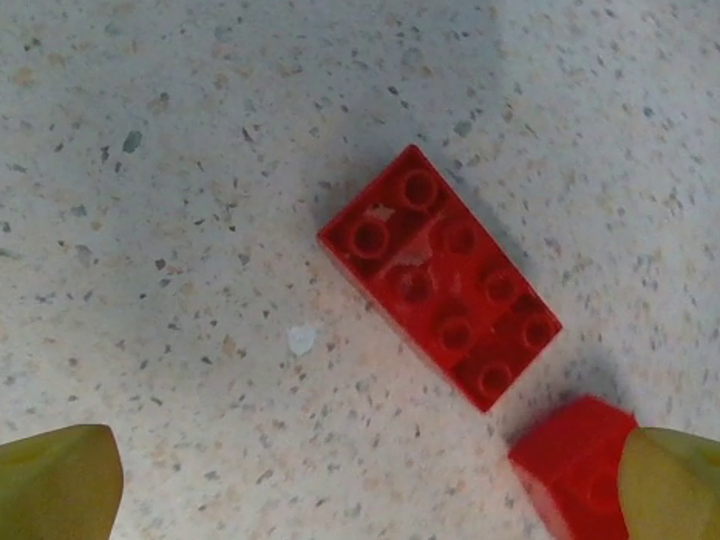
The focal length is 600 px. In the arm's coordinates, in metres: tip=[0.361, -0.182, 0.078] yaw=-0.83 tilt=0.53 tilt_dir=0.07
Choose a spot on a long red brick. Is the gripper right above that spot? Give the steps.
Long red brick: pixel (439, 275)
Going straight down, the gripper lands at: (282, 358)
Gap right in the image: about 0.033 m
Gap up in the image: about 0.023 m
Image right, in the arm's axes = (cos(yaw), sin(yaw)) = (cos(-0.83), sin(-0.83)) = (0.675, -0.738)
Image up, in the arm's axes = (-sin(yaw), cos(yaw)) = (0.738, 0.675)
Move = gap right * image right + gap up * image up = 0.033 * (0.675, -0.738) + 0.023 * (0.738, 0.675) = (0.039, -0.009) m
Target = tip + move = (0.361, -0.182) + (0.039, -0.009) = (0.400, -0.191) m
Length of the move = sqrt(0.039^2 + (-0.009)^2) = 0.040 m
Lined up (within 0.02 m)? 0.040 >= 0.02, so no
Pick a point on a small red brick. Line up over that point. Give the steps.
Small red brick: pixel (573, 474)
Going straight down, the gripper lands at: (282, 358)
Gap right in the image: about 0.071 m
Gap up in the image: about -0.031 m
Image right, in the arm's axes = (cos(yaw), sin(yaw)) = (cos(-0.83), sin(-0.83)) = (0.675, -0.738)
Image up, in the arm's axes = (-sin(yaw), cos(yaw)) = (0.738, 0.675)
Move = gap right * image right + gap up * image up = 0.071 * (0.675, -0.738) + (-0.031) * (0.738, 0.675) = (0.025, -0.073) m
Target = tip + move = (0.361, -0.182) + (0.025, -0.073) = (0.386, -0.255) m
Length of the move = sqrt(0.025^2 + (-0.073)^2) = 0.077 m
Lined up before moving (within 0.02 m)? 0.077 >= 0.02, so no
